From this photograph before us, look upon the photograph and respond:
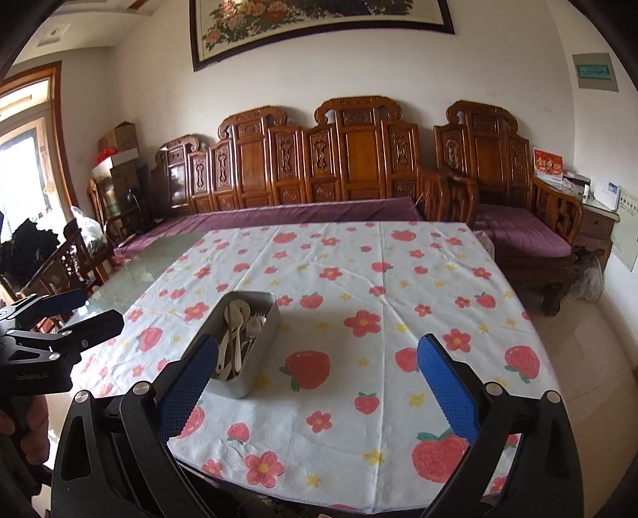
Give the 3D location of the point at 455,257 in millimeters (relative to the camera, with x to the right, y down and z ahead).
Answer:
(371, -31, 586)

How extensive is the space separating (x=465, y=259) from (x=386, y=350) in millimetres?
374

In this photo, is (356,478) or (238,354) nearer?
(356,478)

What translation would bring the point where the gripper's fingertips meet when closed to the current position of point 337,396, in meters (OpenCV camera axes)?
(0.027, 0.150, 0.194)

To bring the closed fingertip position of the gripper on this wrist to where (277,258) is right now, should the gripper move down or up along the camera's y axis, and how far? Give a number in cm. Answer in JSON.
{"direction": "up", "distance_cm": 6.8}

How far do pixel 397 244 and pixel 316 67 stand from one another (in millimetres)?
1285

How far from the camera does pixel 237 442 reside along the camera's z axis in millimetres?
267

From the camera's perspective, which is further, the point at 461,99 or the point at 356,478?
the point at 461,99

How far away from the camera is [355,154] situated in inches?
52.06

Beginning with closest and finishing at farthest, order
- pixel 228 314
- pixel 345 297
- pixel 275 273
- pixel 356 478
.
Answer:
1. pixel 356 478
2. pixel 228 314
3. pixel 345 297
4. pixel 275 273

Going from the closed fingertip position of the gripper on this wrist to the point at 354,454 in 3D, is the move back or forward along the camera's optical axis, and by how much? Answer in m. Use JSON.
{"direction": "forward", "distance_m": 0.115}

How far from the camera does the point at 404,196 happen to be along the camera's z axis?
133.7 centimetres

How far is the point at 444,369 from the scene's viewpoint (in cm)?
8.5

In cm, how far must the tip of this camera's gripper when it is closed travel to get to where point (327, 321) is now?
33.9

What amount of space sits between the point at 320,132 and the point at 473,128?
3.124 feet

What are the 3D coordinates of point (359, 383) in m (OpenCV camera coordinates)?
(0.063, 0.172, 0.338)

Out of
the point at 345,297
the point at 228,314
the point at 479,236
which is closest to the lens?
the point at 228,314

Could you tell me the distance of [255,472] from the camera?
22.8 cm

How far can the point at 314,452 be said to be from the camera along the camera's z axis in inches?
9.90

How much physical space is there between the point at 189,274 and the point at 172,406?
70.0 centimetres

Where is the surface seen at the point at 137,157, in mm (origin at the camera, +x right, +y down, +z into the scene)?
(-1600, -986, 1576)

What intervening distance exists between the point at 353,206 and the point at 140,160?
1993 mm

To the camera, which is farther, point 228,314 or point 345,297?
point 345,297

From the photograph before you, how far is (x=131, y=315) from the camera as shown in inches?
21.03

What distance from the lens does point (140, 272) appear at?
755 mm

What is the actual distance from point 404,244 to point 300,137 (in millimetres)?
1065

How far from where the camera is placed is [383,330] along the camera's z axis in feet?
1.379
